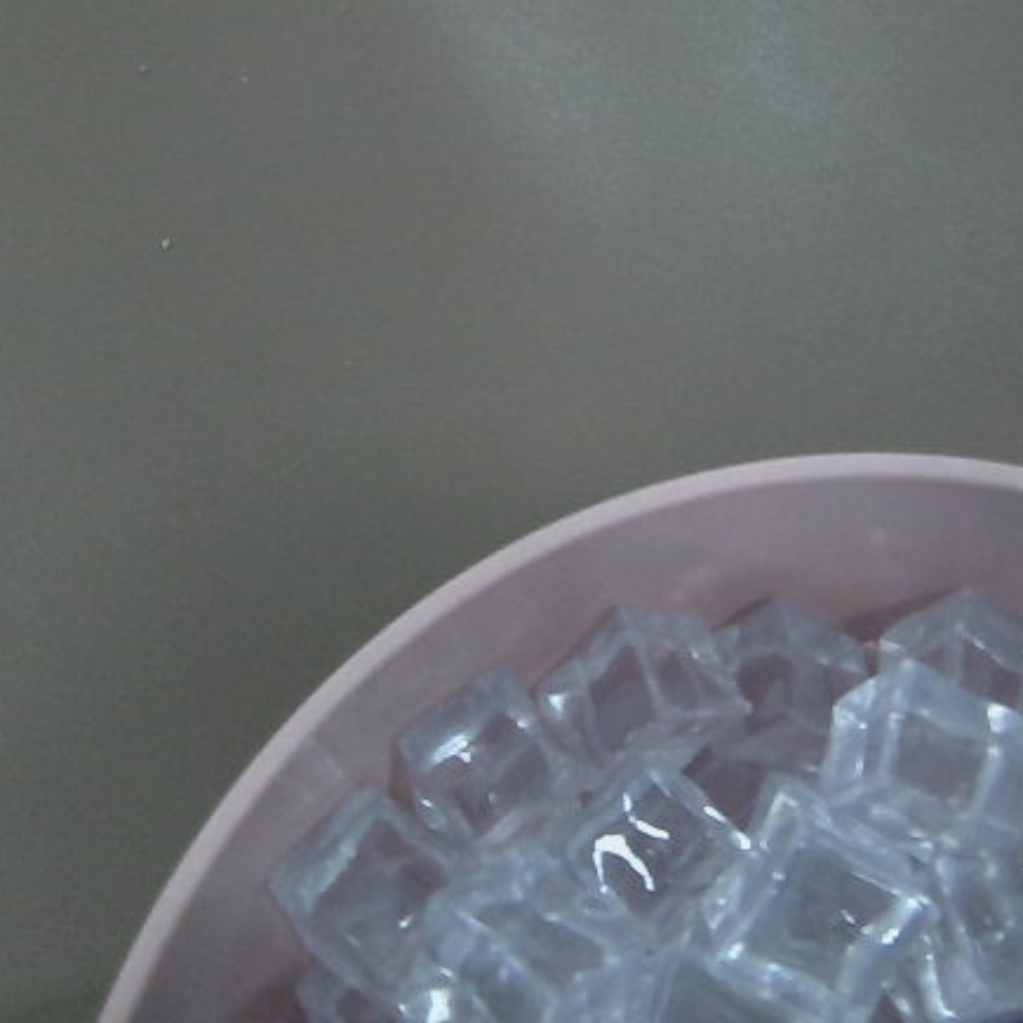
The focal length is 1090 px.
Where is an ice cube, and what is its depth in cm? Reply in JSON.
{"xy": [925, 763], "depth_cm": 17.0}
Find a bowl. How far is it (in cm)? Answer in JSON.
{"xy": [857, 539], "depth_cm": 17.0}
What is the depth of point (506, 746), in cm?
17.0
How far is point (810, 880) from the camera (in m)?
0.162
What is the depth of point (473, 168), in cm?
29.4
